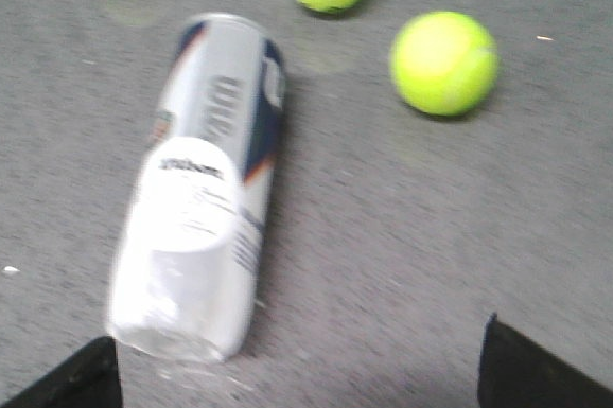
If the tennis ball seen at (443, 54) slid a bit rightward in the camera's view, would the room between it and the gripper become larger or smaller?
larger
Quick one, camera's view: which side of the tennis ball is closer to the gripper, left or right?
left
